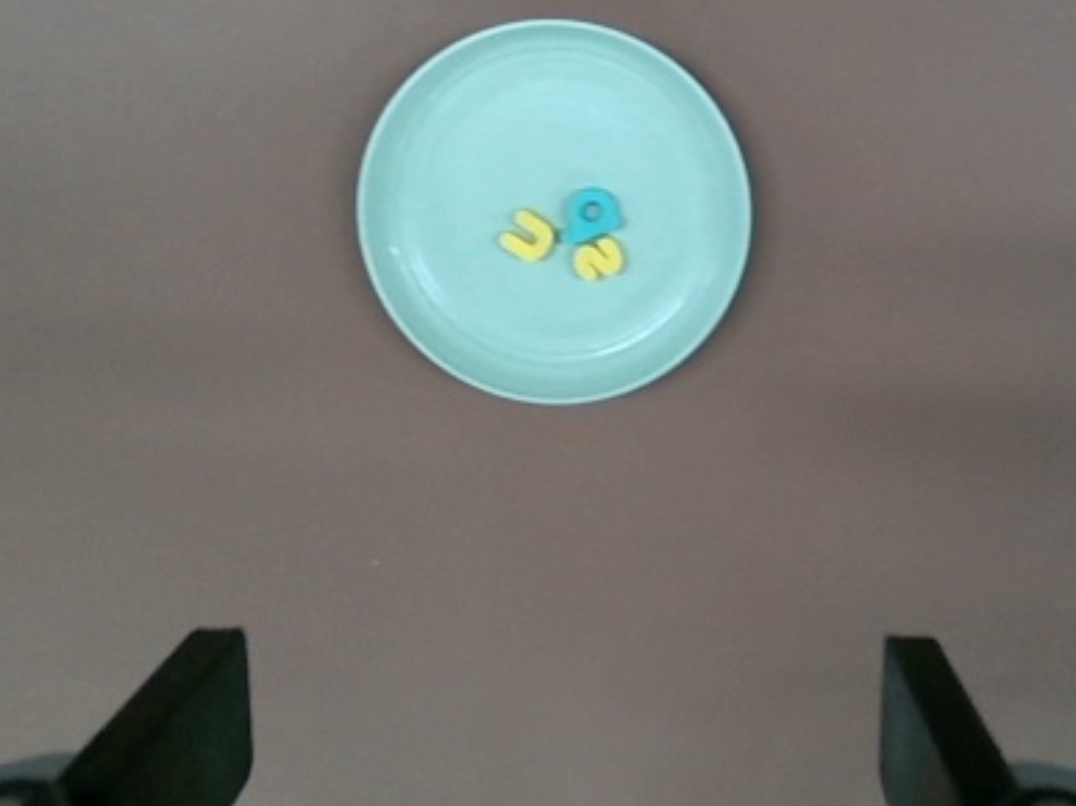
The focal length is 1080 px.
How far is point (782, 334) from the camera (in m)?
0.583
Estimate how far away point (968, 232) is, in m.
0.568
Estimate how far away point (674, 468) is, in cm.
60.2
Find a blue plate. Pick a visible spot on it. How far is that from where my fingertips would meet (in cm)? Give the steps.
Where the fingertips would meet: pixel (575, 660), depth ≈ 16.4 cm
Blue plate: pixel (532, 112), depth ≈ 55.2 cm
Ahead = object depth - fingertip depth = 55.2 - 16.4 = 38.8 cm
Right of the fingertips ≈ -4.8 cm
Down from the fingertips ≈ -14.0 cm
Straight-line distance = sqrt(ahead^2 + right^2 + down^2) = sqrt(38.8^2 + (-4.8)^2 + (-14.0)^2) = 41.5 cm
